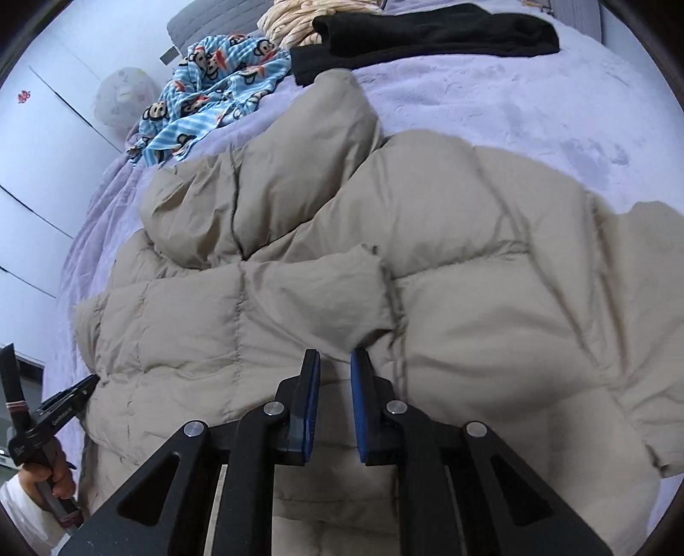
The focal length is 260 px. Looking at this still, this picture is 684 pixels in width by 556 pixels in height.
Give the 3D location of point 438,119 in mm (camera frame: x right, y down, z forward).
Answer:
(87, -142, 173)

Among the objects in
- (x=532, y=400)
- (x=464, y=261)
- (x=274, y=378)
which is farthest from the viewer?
(x=274, y=378)

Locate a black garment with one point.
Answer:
[427, 34]

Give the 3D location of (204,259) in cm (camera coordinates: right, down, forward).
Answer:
(-9.5, -2.3, 17.5)

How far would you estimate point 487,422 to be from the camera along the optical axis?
0.258 feet

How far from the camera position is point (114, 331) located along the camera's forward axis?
172mm

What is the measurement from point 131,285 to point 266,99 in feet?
1.049

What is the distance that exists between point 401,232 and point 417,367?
60mm

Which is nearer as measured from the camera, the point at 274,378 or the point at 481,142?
the point at 274,378

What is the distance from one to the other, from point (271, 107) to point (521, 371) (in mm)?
358

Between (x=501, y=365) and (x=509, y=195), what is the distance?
0.081 m

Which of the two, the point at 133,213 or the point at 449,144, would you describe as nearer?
the point at 449,144

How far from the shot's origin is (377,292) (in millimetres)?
107

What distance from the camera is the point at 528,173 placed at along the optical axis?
104mm

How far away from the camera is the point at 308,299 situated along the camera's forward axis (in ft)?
0.391

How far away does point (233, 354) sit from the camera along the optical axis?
134 millimetres

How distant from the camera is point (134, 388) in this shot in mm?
147

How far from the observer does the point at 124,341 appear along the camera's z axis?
6.47 inches
